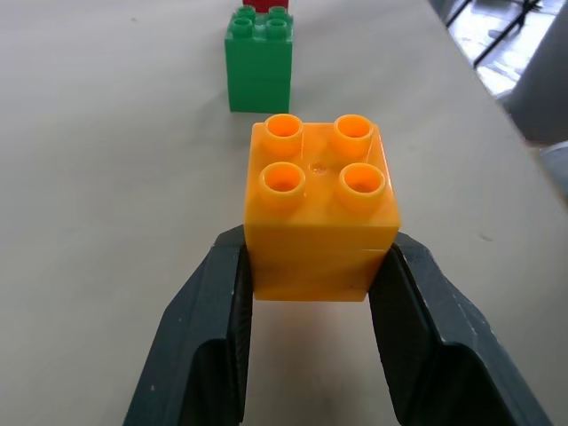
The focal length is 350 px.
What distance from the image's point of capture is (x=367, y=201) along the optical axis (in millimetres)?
72

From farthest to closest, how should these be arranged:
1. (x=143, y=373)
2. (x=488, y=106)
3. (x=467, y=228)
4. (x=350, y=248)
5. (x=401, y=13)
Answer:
(x=401, y=13) → (x=488, y=106) → (x=467, y=228) → (x=350, y=248) → (x=143, y=373)

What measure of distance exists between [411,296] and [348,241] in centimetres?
1.7

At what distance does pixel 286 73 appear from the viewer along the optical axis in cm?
16.8

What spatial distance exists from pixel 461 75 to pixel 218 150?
0.154 m

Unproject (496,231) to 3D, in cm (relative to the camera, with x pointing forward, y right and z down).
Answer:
(12.8, 7.8, 0.6)

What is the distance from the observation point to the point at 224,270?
0.237ft

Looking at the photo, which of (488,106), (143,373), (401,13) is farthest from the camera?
(401,13)

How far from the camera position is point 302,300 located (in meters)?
0.096

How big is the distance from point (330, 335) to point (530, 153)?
0.137 meters

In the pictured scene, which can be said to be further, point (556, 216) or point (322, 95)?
point (322, 95)

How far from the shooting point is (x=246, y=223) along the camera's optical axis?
0.242ft

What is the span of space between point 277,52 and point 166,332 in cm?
14.0

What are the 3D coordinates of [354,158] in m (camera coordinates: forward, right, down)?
(0.085, 0.017, -0.014)

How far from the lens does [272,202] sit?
0.073m

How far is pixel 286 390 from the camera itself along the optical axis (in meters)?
0.083

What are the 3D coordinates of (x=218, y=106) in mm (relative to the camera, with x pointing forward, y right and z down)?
(188, -35, -58)

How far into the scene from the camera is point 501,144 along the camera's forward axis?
165 millimetres

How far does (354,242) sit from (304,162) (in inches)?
0.88

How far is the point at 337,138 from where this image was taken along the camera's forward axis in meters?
0.084

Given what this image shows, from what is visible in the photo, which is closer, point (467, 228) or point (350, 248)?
point (350, 248)

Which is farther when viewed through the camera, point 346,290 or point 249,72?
point 249,72

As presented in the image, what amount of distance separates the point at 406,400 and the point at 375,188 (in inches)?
1.71
